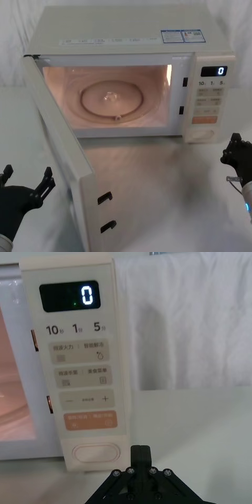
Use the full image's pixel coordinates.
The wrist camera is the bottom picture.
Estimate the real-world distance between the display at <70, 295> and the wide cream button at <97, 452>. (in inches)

7.1

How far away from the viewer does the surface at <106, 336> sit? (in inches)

7.9

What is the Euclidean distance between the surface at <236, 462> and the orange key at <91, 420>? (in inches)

8.1

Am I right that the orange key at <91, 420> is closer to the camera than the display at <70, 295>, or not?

No

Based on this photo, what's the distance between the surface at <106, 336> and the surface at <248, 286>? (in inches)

17.9

